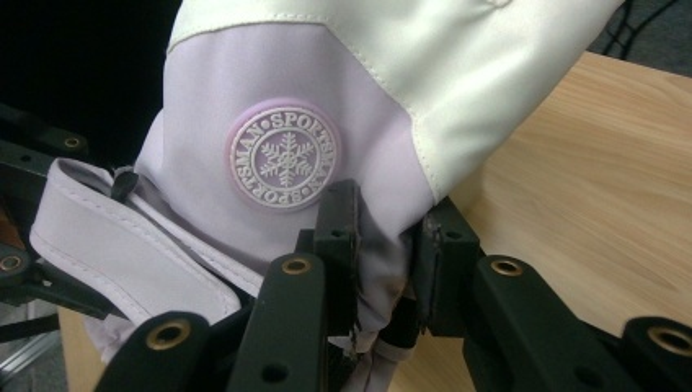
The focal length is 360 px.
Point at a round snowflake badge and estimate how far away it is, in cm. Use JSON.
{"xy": [281, 155], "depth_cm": 9.1}
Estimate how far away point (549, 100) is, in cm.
34.3
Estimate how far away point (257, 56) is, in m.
0.084
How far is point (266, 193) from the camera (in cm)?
9.5
